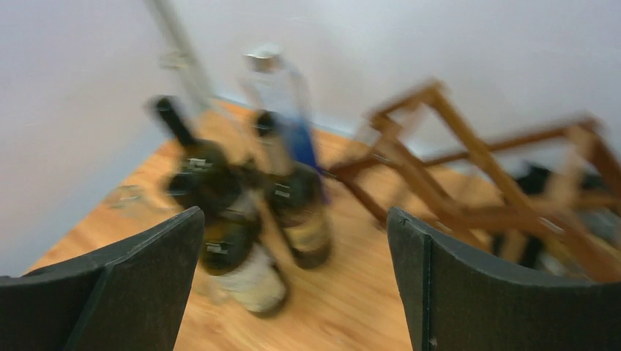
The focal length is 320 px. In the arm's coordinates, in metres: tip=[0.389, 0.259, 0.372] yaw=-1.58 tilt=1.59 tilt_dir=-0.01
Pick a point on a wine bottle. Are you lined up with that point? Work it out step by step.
Wine bottle: pixel (294, 200)
Spot straight below the gripper: below the image
Offset right in the image ≈ -0.038 m
Offset up in the image ≈ 0.133 m
Image right, in the arm's axes = (cos(yaw), sin(yaw)) = (cos(-1.58), sin(-1.58)) = (-0.009, -1.000)
Image up, in the arm's axes = (-sin(yaw), cos(yaw)) = (1.000, -0.009)
Move = offset right × image right + offset up × image up = -0.038 × (-0.009, -1.000) + 0.133 × (1.000, -0.009) = (0.133, 0.037) m
Target = tip + move = (0.389, 0.259) + (0.133, 0.037) = (0.522, 0.296) m
Length of the move = √(0.133² + 0.037²) = 0.138 m
Lined up (within 0.02 m)? 0.138 ≥ 0.02, so no
